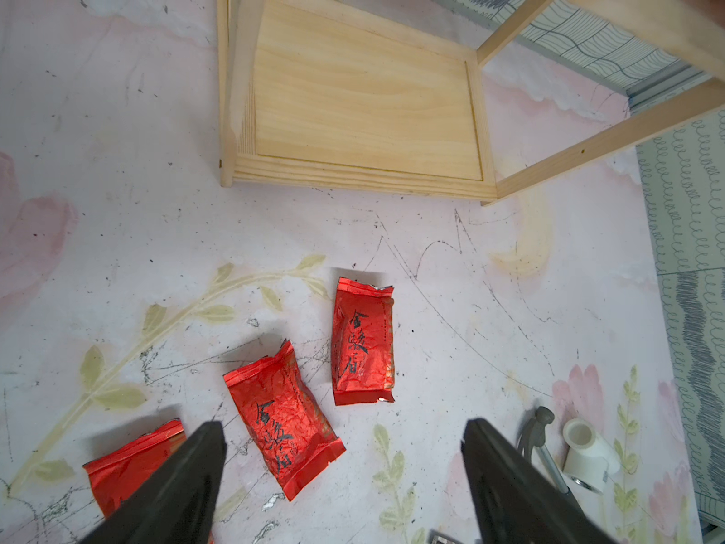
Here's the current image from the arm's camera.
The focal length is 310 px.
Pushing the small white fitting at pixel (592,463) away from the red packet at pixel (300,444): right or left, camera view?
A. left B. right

B.

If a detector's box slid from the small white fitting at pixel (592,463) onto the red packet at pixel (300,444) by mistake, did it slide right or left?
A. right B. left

B.

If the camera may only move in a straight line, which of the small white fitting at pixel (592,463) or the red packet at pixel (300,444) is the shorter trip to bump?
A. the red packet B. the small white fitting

A.

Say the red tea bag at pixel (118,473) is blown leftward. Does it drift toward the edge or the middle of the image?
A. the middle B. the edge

B.

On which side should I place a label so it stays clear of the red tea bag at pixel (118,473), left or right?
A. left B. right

B.

